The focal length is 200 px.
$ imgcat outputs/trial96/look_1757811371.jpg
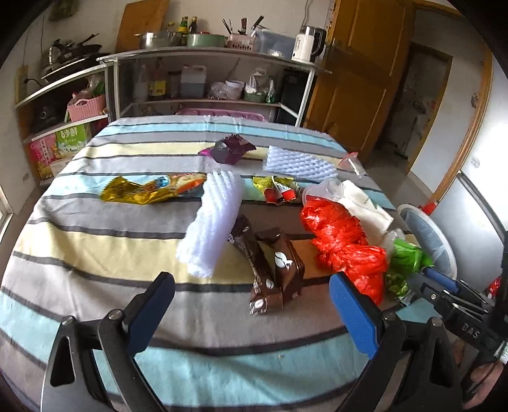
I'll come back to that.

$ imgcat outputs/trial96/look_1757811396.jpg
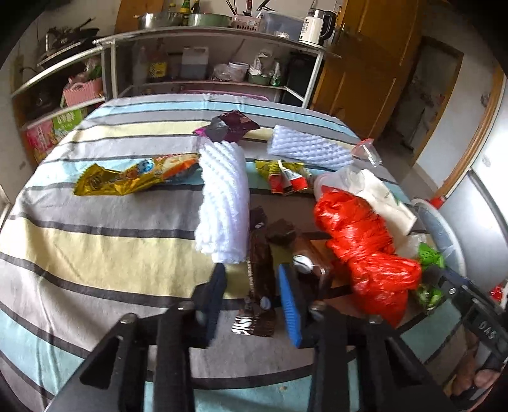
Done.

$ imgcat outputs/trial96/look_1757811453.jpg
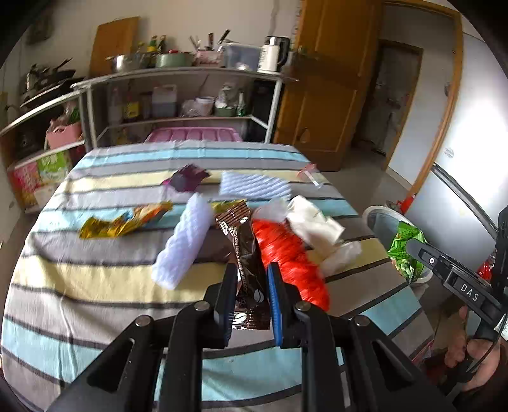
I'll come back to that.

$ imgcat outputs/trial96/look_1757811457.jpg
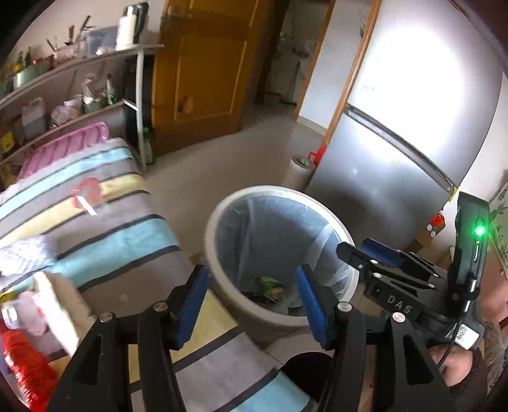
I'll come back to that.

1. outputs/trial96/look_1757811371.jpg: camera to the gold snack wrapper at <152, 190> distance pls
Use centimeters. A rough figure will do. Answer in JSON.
{"result_cm": 19}
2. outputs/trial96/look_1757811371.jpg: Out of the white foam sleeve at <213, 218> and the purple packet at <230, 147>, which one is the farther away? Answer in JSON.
{"result": "purple packet"}
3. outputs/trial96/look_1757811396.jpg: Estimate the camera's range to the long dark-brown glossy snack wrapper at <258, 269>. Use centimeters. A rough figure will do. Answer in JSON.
{"result_cm": 11}
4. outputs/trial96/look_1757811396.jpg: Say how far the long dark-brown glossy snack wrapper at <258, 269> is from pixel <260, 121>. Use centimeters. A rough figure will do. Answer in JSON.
{"result_cm": 26}
